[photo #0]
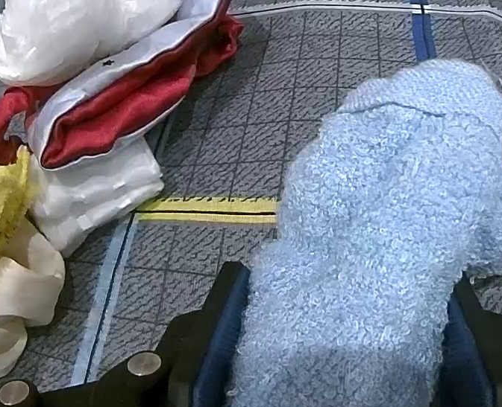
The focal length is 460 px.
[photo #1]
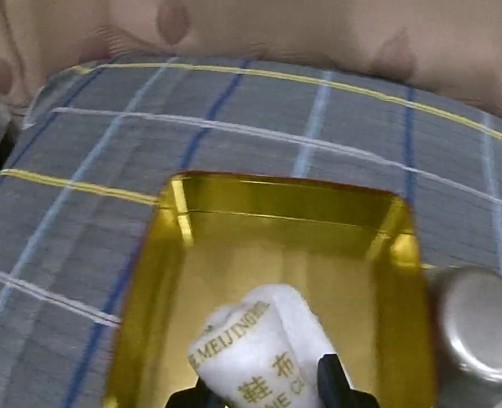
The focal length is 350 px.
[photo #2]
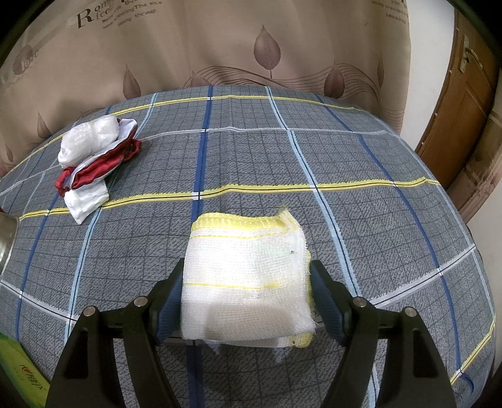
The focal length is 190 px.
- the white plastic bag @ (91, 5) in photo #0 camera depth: 12.8 centimetres.
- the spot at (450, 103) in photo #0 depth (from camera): 9.7 centimetres.
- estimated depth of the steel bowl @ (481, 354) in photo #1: 16.6 centimetres.
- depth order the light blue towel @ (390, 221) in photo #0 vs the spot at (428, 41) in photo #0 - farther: The spot at (428, 41) in photo #0.
